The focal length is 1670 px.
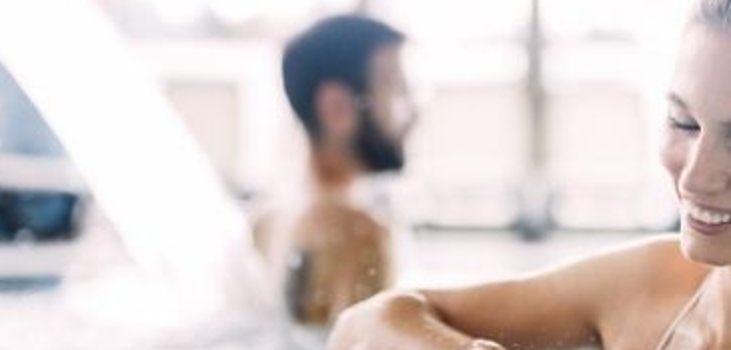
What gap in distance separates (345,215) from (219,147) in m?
6.27

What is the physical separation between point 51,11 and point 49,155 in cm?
433

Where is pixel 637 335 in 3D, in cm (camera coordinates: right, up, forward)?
(37, -22, 226)

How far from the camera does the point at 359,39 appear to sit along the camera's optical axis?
4.13 meters

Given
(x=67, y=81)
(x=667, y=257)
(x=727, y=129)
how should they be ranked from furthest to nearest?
(x=67, y=81)
(x=667, y=257)
(x=727, y=129)

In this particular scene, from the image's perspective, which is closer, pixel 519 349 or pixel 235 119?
pixel 519 349

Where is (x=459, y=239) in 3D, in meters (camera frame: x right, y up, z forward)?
(0.61, -0.41, 10.76)

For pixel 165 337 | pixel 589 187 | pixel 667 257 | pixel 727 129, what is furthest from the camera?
pixel 589 187

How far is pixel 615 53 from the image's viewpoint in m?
10.8

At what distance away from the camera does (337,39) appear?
4.13 m

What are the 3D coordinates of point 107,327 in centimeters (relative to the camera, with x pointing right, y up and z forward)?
(-72, -42, 471)

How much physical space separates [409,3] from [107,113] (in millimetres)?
5406

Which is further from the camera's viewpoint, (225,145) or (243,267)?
(225,145)

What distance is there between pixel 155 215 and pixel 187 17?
19.7 ft

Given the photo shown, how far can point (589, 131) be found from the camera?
10324mm

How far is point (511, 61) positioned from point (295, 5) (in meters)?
1.49

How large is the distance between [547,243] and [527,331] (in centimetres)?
814

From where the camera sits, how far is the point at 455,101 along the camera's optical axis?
10.4 m

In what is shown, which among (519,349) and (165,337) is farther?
(165,337)

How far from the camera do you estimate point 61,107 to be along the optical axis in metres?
5.51

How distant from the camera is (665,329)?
7.28 feet

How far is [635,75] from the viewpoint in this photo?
11014mm

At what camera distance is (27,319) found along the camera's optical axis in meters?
4.87
